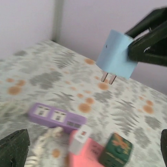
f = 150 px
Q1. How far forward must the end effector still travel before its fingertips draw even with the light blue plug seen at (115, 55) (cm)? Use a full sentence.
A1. Ignoring sideways offset, the light blue plug seen at (115, 55) is ahead of the fingertips along the tool axis by 8.1 cm.

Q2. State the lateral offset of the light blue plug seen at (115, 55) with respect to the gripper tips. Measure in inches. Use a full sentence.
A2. Centering the tool tip on the light blue plug seen at (115, 55) calls for a sideways translation of 0.9 in right.

